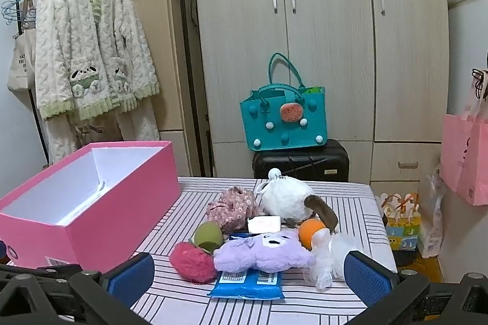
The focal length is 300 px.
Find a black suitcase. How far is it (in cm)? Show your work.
Position in the image: (299, 160)
Opposite edges: (253, 157), (349, 161)
Size in pixels = √((349 - 253)² + (161 - 157)²) = 96 px
Actual size ≈ 35.3 cm
Distance from the camera = focal length × actual size / size in pixels = 300 × 35.3 / 96 = 110.3 cm
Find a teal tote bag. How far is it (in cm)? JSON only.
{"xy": [284, 120], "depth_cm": 103.5}
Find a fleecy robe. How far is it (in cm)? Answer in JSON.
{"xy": [93, 42], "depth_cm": 95.7}
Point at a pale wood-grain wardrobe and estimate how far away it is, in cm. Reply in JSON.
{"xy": [317, 26], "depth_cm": 104.1}
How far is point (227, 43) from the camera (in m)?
1.123
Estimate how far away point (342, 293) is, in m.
0.326
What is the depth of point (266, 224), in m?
0.381
